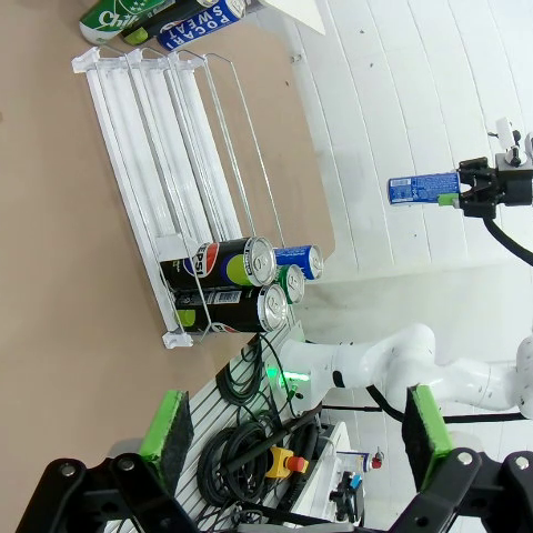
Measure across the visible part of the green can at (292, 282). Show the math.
True size ≈ 4.9 cm
Endpoints: (282, 266), (301, 297)
Size in the image = sqrt((301 - 282)^2 + (297 - 266)^2) = 36 px
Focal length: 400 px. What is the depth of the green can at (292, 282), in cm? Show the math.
Distance = focal length * true size / size in the image = 400 * 4.9 / 36 = 54.4 cm
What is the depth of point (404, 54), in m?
1.583
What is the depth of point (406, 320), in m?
1.960
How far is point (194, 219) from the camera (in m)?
0.565
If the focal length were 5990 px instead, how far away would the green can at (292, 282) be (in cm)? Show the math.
Distance = focal length * true size / size in the image = 5990 * 4.9 / 36 = 815.3 cm
